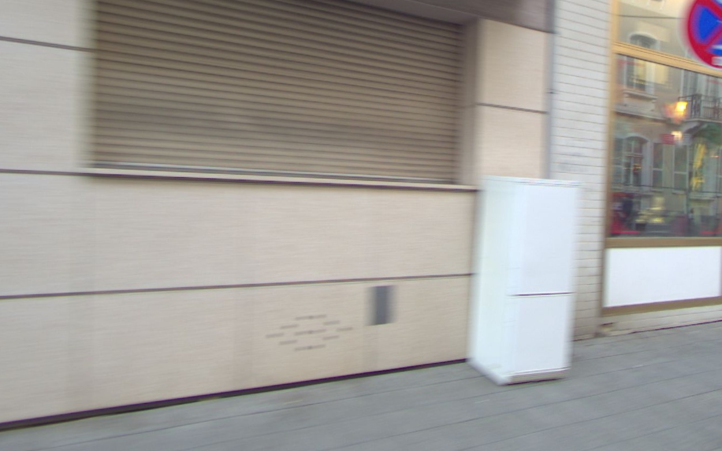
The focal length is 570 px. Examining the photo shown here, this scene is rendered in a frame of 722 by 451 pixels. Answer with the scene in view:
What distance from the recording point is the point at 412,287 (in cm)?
438

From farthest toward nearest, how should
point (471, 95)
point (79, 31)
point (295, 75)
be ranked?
point (471, 95) → point (295, 75) → point (79, 31)

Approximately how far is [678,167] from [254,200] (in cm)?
486

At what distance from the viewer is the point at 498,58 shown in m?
4.60

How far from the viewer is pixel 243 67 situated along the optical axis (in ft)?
13.3

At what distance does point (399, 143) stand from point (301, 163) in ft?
2.77

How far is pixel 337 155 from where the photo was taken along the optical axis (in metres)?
4.38

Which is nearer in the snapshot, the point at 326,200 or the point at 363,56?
the point at 326,200

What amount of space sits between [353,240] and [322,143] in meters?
0.76

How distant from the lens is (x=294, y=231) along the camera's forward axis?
3.98 m

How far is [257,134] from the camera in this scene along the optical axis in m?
4.15

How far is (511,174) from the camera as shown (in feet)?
14.4

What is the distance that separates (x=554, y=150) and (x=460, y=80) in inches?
44.3

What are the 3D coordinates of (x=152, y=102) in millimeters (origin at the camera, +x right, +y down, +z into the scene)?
(-1331, -767, 3838)

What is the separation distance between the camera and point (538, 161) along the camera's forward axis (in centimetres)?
483

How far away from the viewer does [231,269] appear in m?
3.83

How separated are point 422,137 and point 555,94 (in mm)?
1419

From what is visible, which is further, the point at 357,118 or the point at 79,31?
the point at 357,118

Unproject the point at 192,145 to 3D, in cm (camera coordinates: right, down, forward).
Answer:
(-112, -52, 398)

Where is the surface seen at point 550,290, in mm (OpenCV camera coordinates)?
(1428, 470, 4171)

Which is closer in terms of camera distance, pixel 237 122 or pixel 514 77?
pixel 237 122

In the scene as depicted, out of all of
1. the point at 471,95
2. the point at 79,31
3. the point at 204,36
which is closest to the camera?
the point at 79,31

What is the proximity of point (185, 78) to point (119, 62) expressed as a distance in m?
0.39
